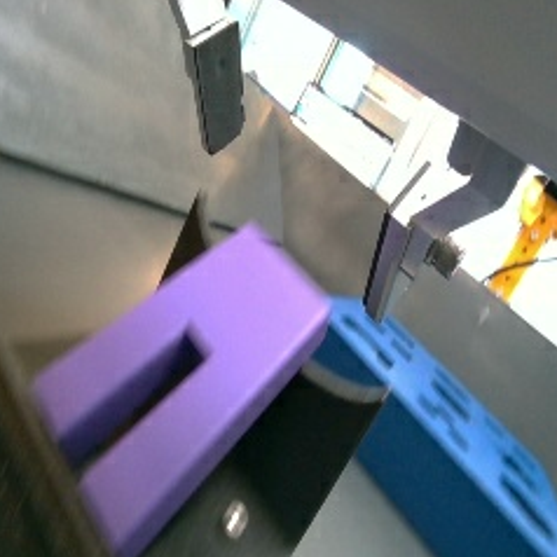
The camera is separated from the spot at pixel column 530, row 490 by 0.30 m.
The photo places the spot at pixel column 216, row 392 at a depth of 0.13 m.
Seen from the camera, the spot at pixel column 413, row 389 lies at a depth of 0.29 m.
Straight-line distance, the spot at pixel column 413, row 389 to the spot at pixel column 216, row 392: 0.21 m.
